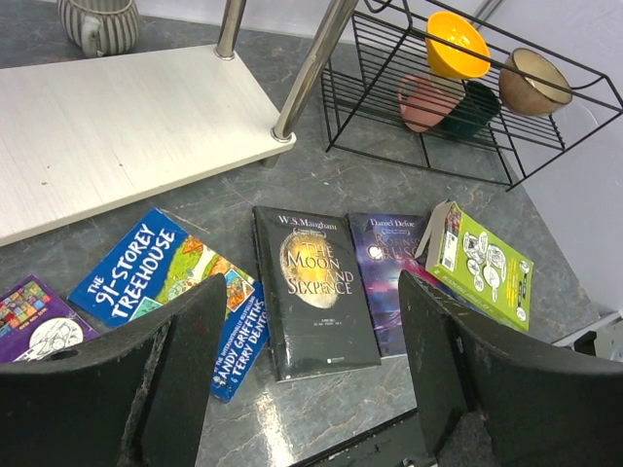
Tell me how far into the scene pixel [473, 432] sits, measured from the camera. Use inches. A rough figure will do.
3 inches
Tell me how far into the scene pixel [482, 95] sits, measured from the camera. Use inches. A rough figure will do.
28 inches
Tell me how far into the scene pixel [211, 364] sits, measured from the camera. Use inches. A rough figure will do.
5 inches
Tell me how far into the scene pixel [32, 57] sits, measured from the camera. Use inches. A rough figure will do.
20 inches
